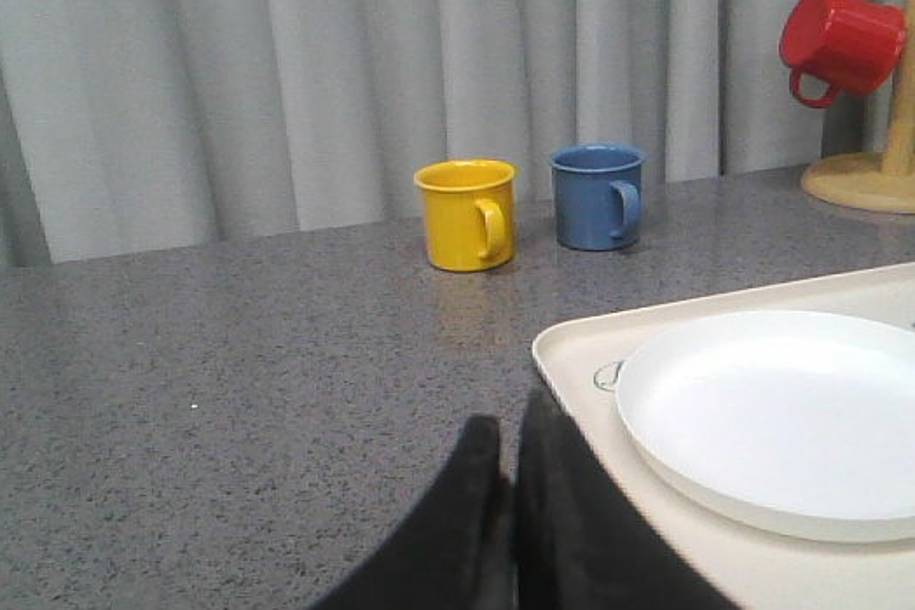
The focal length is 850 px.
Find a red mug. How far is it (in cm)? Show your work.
Pixel: (844, 41)
Opposite edges: (783, 36), (892, 68)
Apparent size = sqrt((892 - 783)^2 + (68 - 36)^2) = 114 px
Physical size: about 9.1 cm
Depth = focal length * physical size / apparent size = 850 * 9.1 / 114 = 67.9 cm
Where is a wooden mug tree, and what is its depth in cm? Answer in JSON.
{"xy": [898, 179], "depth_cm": 75.7}
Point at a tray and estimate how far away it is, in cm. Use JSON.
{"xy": [844, 600], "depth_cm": 31.6}
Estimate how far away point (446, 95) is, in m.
0.751
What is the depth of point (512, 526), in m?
0.103
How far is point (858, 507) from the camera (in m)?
0.360
